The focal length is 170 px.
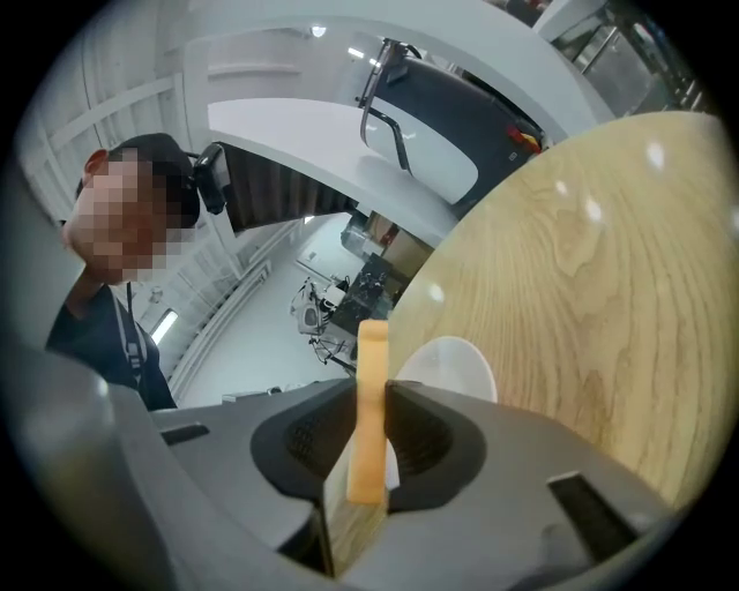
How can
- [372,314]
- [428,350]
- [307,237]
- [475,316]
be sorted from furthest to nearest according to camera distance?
[307,237] > [372,314] > [428,350] > [475,316]

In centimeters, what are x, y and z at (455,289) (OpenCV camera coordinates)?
(11.4, -0.7, 22.0)

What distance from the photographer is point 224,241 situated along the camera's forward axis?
1.793m

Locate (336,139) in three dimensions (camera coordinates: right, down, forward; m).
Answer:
(-0.275, -1.275, 1.143)

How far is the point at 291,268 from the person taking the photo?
3.477 m

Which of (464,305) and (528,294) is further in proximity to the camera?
(464,305)

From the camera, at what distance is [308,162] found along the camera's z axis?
854 mm

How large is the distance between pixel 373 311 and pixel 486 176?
0.936m

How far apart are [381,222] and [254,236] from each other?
2.049 meters

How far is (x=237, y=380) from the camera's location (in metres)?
2.292

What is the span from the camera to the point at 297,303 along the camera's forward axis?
3.645 feet

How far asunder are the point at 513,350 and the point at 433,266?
0.245 meters

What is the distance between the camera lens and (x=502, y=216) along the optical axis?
18.9cm

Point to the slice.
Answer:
(371, 404)

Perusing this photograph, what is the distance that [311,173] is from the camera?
90.8cm

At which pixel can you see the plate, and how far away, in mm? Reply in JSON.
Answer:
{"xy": [455, 364], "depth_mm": 142}

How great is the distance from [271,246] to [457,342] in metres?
3.445

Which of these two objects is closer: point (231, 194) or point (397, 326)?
point (397, 326)

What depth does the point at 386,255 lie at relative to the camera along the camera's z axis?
1182 millimetres
